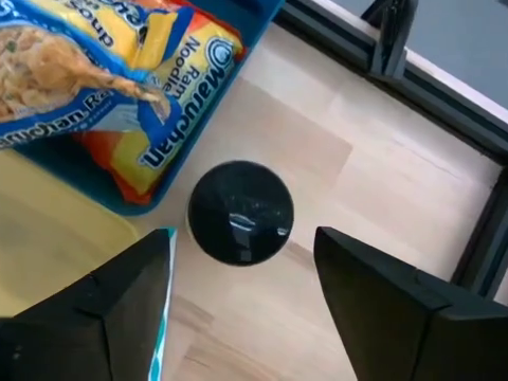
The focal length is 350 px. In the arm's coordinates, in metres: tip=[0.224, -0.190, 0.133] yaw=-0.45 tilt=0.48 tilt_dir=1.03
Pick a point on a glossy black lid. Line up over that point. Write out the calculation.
Glossy black lid: at (241, 207)
Going straight down, the gripper lands at: (238, 245)
Error right in the image ≈ 0.002 m
Error up in the image ≈ 0.015 m
Image right, in the arm's axes = (cos(yaw), sin(yaw)) = (cos(-0.45), sin(-0.45)) = (0.900, -0.435)
Image up, in the arm's axes = (-sin(yaw), cos(yaw)) = (0.435, 0.900)
Move = error right * image right + error up * image up = 0.002 * (0.900, -0.435) + 0.015 * (0.435, 0.900) = (0.008, 0.013) m
Target = tip + move = (0.224, -0.190) + (0.008, 0.013) = (0.232, -0.177) m
Length of the move = sqrt(0.008^2 + 0.013^2) = 0.015 m
Lined up before the move (within 0.02 m)? 0.015 < 0.02, so yes
